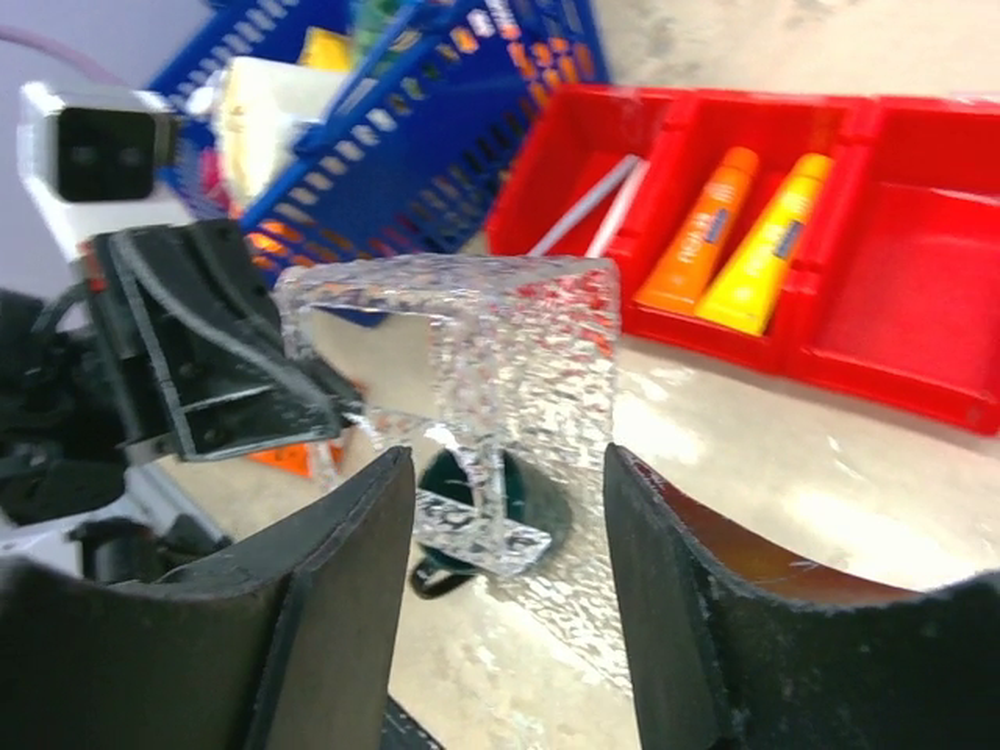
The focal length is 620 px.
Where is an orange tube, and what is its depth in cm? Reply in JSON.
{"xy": [678, 280], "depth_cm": 43.8}
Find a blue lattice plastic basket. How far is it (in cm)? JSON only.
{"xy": [408, 157], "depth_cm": 48.1}
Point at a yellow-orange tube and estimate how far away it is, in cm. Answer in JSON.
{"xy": [741, 297], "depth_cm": 41.3}
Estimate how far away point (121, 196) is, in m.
0.267
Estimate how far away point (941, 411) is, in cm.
35.2
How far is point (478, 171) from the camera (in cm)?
53.4
